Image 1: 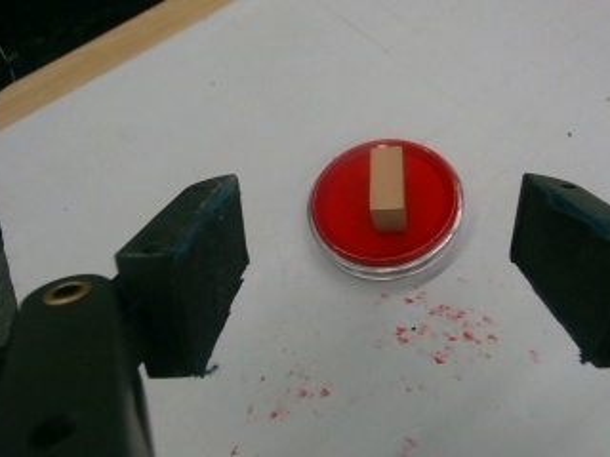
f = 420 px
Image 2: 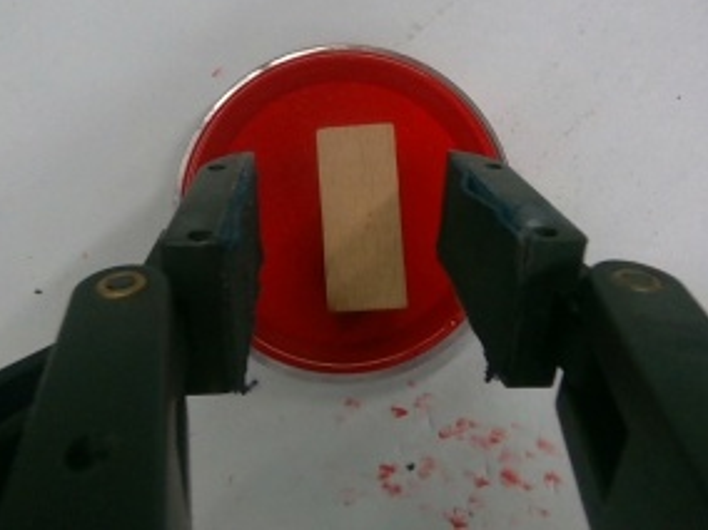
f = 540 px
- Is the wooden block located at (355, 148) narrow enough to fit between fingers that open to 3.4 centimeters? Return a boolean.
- true
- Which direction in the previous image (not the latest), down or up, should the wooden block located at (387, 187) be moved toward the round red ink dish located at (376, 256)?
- down
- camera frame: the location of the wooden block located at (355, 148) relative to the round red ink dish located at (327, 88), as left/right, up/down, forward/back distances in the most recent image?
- 0.5 centimeters right, 1.9 centimeters down, 2.9 centimeters back
